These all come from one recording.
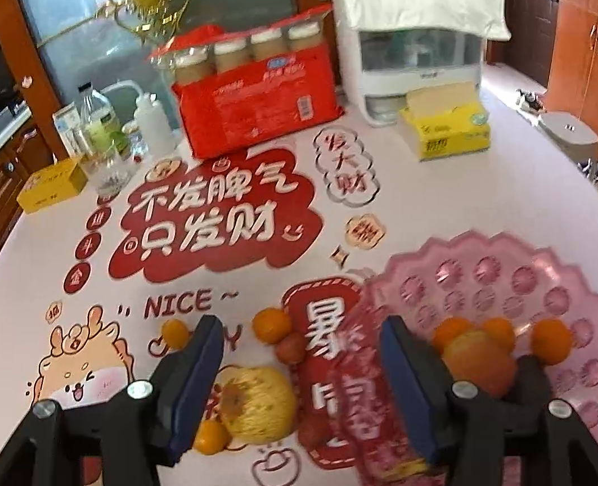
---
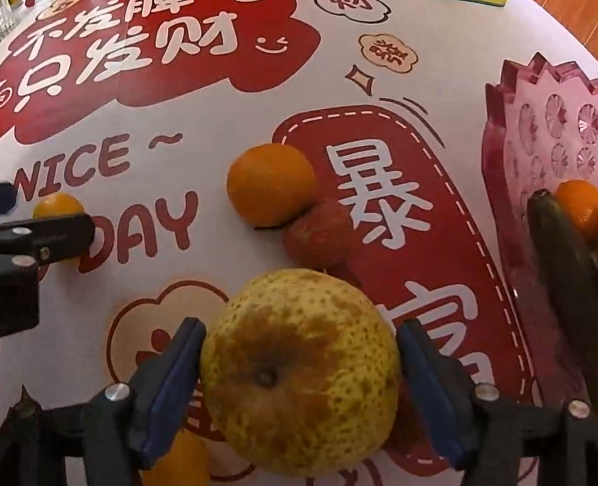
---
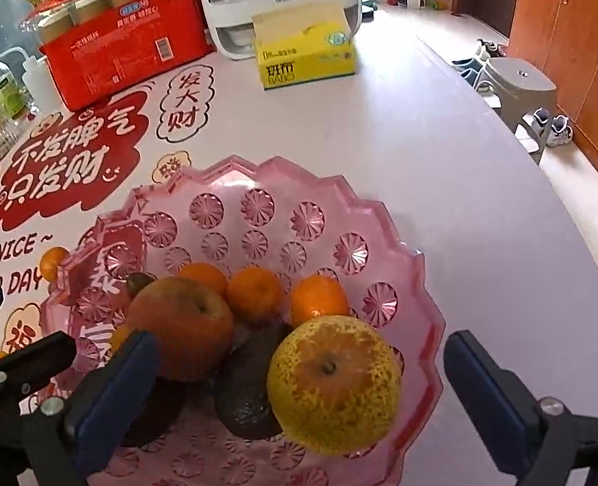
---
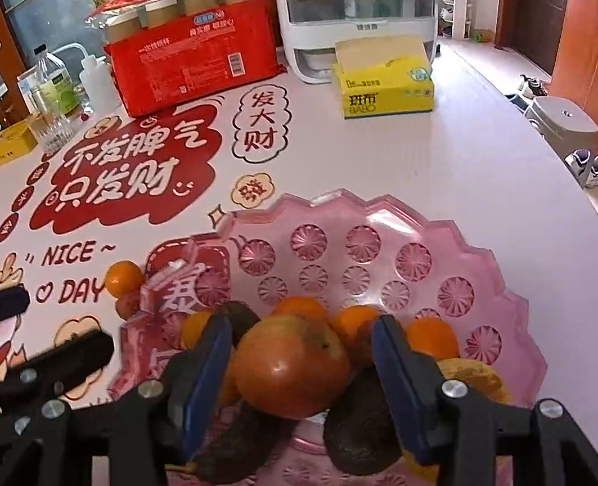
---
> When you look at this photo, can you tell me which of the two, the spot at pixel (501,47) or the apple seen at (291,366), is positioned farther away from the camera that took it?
spot at pixel (501,47)
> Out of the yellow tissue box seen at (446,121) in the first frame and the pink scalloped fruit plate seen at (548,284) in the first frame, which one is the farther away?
yellow tissue box
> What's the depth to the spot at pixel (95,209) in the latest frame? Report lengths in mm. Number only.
401
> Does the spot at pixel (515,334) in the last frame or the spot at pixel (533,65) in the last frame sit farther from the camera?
spot at pixel (533,65) in the last frame
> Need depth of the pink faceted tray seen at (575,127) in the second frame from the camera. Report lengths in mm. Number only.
168
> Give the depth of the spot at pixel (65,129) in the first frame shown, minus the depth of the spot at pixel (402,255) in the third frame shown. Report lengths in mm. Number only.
431
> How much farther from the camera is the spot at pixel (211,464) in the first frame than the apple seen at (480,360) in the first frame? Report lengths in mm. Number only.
50
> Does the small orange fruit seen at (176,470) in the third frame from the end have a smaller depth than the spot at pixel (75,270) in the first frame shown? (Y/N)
Y.
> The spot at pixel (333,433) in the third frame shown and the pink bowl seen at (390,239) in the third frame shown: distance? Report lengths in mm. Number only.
124
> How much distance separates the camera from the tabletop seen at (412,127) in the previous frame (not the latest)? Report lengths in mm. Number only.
367
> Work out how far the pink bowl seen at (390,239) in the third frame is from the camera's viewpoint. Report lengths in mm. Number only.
212
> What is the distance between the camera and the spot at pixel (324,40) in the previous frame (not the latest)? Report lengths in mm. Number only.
400
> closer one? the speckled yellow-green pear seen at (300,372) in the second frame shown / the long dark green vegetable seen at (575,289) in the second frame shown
speckled yellow-green pear
